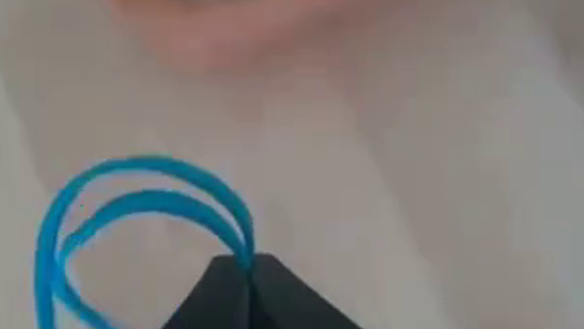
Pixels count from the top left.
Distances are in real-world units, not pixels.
point x=328, y=87 / point x=494, y=270 distance: 11 cm
measured distance point x=552, y=104 to point x=466, y=54: 4 cm
depth at point x=466, y=54: 31 cm
